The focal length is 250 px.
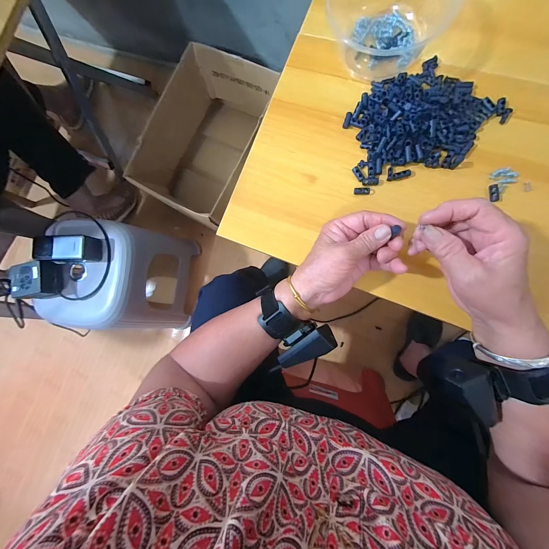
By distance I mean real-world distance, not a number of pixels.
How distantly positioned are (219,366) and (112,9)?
3.733 ft

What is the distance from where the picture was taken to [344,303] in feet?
2.435

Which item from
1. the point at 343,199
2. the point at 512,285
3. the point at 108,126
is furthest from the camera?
the point at 108,126

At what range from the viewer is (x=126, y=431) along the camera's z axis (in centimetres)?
18.9

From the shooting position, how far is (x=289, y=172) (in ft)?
1.026

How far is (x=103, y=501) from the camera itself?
145mm

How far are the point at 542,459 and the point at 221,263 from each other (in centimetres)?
73.2

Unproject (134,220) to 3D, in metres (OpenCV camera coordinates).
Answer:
(-0.488, -0.186, 0.858)

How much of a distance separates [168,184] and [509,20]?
0.776 meters

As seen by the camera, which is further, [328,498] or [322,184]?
[322,184]

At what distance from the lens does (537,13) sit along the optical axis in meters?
0.278

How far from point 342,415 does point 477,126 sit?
43.1cm

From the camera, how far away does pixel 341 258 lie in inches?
9.21

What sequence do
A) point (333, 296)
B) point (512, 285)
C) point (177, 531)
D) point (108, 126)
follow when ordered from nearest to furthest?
1. point (177, 531)
2. point (512, 285)
3. point (333, 296)
4. point (108, 126)

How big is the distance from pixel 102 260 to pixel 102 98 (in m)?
0.794

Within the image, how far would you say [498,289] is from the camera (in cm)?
18.9

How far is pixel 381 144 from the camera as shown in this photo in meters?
0.286

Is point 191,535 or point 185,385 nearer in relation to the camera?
point 191,535

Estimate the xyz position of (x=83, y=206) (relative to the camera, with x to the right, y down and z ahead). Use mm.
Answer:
(-559, -200, 723)

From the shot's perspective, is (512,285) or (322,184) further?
(322,184)

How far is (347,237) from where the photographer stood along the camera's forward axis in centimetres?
25.5

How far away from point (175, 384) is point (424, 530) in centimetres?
24.6

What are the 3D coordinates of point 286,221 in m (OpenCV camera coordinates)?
(0.016, -0.068, 0.320)
